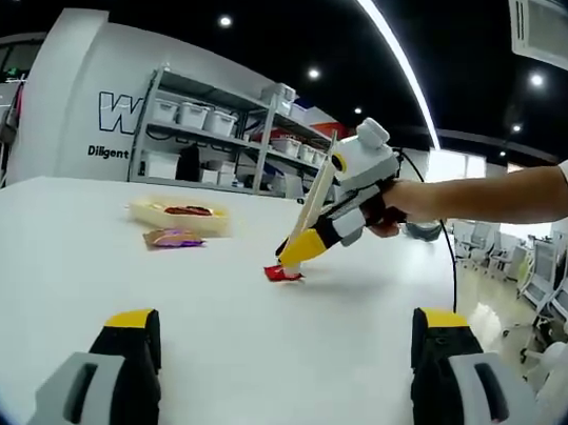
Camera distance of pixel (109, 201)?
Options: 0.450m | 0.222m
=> 0.450m
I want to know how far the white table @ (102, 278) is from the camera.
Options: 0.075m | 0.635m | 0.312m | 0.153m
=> 0.153m
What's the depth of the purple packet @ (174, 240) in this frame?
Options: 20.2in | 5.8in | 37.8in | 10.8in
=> 10.8in
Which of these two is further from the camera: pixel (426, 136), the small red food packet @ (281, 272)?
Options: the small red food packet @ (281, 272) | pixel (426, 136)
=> pixel (426, 136)
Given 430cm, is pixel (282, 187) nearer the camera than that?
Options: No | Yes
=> Yes
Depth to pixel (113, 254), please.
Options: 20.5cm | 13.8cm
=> 20.5cm
